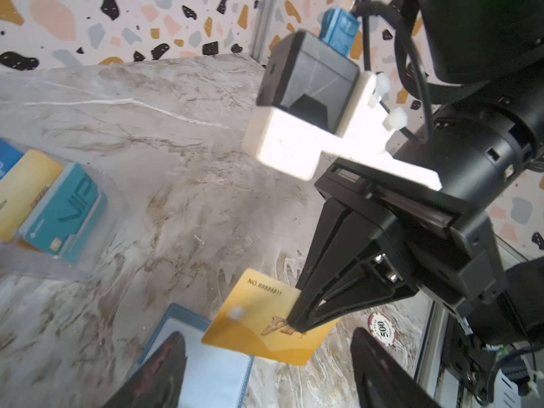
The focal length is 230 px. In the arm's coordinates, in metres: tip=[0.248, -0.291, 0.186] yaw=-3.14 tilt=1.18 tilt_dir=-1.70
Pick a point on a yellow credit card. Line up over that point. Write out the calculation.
Yellow credit card: pixel (255, 336)
Where the gripper would land: (212, 390)
Error right in the picture ≈ 0.011 m
Error up in the picture ≈ 0.018 m
Picture right, in the arm's axes = (cos(yaw), sin(yaw)) = (cos(-3.14), sin(-3.14)) = (-1.000, -0.002)
Picture up, in the arm's axes = (-sin(yaw), cos(yaw)) = (0.002, -1.000)
Move = error right * picture right + error up * picture up = 0.011 * (-1.000, -0.002) + 0.018 * (0.002, -1.000) = (-0.011, -0.018) m
New position = tip + move = (0.248, -0.291) + (-0.011, -0.018) = (0.237, -0.309) m
Distance to move = sqrt((-0.011)^2 + (-0.018)^2) = 0.021 m
Lined up before the move (within 0.02 m)? 0.021 >= 0.02, so no
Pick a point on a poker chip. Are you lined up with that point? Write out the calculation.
Poker chip: pixel (380, 326)
Where the gripper would land: (212, 390)
Error right in the picture ≈ 0.219 m
Error up in the picture ≈ 0.070 m
Picture right, in the arm's axes = (cos(yaw), sin(yaw)) = (cos(-3.14), sin(-3.14)) = (-1.000, -0.002)
Picture up, in the arm's axes = (-sin(yaw), cos(yaw)) = (0.002, -1.000)
Move = error right * picture right + error up * picture up = 0.219 * (-1.000, -0.002) + 0.070 * (0.002, -1.000) = (-0.219, -0.070) m
New position = tip + move = (0.248, -0.291) + (-0.219, -0.070) = (0.029, -0.361) m
Distance to move = sqrt((-0.219)^2 + (-0.070)^2) = 0.230 m
Lined up (within 0.02 m)? 0.230 >= 0.02, so no
